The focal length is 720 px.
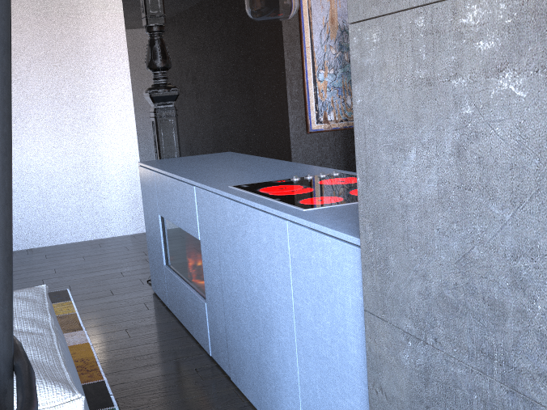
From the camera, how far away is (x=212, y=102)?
946 cm

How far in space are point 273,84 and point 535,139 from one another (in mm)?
6315

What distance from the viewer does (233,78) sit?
8.51m

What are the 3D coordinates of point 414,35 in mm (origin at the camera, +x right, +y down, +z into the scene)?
(268, -322, 1391)

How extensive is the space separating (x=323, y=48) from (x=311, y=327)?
5301mm

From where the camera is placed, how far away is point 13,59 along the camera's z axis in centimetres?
609

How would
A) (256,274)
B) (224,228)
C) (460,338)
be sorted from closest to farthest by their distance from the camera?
(460,338), (256,274), (224,228)

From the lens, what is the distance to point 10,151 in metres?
0.35

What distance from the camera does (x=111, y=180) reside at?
21.4ft

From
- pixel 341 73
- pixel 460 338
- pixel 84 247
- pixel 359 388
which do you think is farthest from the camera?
pixel 341 73

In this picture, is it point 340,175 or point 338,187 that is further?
point 340,175

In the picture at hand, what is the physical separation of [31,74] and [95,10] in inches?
31.2

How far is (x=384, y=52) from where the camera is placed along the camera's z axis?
1.50 metres

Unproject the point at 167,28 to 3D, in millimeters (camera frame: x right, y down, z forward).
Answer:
(-1671, -2764, 11274)

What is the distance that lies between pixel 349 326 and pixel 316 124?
17.7 feet

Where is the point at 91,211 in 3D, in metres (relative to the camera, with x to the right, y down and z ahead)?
(-1.66, 0.06, 6.48)

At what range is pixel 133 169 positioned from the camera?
6.57m

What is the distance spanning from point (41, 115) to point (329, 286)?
4.91 m

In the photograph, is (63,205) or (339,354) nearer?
(339,354)

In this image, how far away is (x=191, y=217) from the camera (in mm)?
3322

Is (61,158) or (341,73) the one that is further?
(341,73)

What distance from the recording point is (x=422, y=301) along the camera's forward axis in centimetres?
148

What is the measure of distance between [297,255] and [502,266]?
0.96 meters
